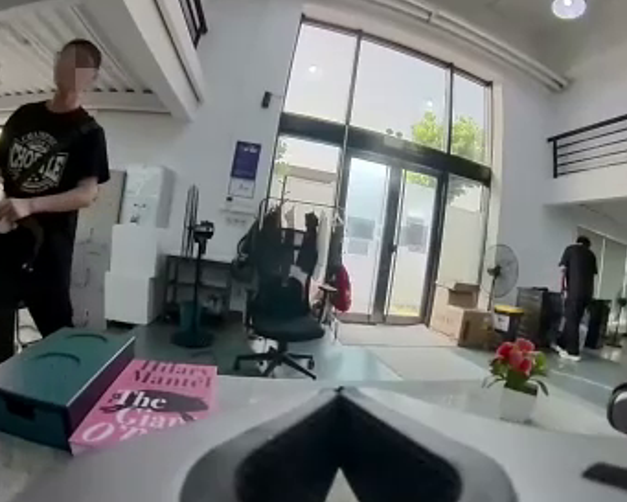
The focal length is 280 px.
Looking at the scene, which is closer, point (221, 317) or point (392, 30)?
point (221, 317)

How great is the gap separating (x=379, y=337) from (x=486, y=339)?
141.0cm

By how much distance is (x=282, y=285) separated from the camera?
7.229ft

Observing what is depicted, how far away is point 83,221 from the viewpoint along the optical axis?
2.436m

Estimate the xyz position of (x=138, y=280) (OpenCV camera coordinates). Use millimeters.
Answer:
(-1685, 276, 2461)

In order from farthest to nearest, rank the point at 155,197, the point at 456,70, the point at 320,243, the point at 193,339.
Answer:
the point at 456,70 → the point at 320,243 → the point at 155,197 → the point at 193,339

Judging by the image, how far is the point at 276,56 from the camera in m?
3.119

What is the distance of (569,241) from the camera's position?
3804 millimetres

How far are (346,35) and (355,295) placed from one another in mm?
3746

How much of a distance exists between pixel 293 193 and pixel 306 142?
69.5cm

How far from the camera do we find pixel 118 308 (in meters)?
2.424

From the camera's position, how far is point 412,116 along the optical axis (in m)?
3.672

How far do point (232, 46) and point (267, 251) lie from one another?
8.665 feet

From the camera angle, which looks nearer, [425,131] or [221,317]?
[221,317]

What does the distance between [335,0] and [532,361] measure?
184.62 inches

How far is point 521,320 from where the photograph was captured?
326.8 centimetres

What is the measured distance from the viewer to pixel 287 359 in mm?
1941

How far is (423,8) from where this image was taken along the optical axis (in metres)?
3.013

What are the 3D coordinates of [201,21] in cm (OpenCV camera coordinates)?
(-137.2, -273.0, 267.5)

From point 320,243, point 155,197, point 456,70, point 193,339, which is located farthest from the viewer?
point 456,70

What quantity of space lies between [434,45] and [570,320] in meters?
4.392

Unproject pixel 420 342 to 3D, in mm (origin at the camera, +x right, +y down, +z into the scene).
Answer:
(1245, 1085, 3027)
